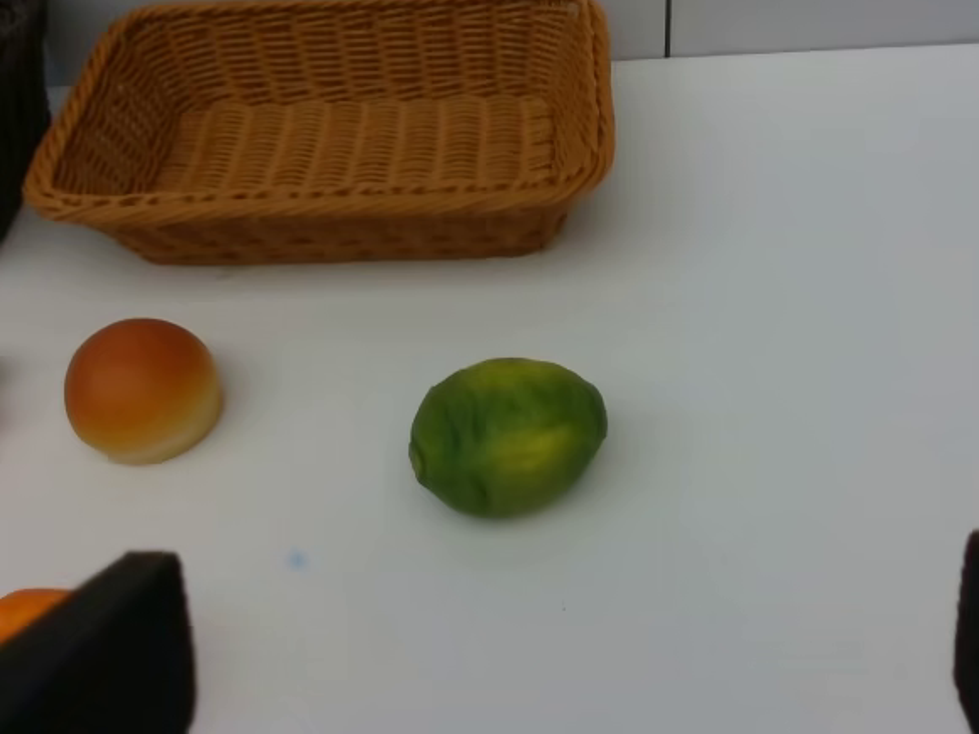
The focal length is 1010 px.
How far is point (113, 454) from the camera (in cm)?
45.3
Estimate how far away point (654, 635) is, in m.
0.396
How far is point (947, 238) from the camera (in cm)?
53.6
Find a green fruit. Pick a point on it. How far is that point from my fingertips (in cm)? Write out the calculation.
Where the fingertips would meet: pixel (576, 597), depth ~ 12.0 cm
Green fruit: pixel (505, 437), depth ~ 39.8 cm
Forward = object depth - fingertip depth = 39.8 - 12.0 = 27.8 cm
Right of the fingertips ~ -1.7 cm
Down from the fingertips ~ 0.9 cm
Total distance = sqrt(forward**2 + right**2 + down**2) = sqrt(27.8**2 + (-1.7)**2 + 0.9**2) = 27.9 cm
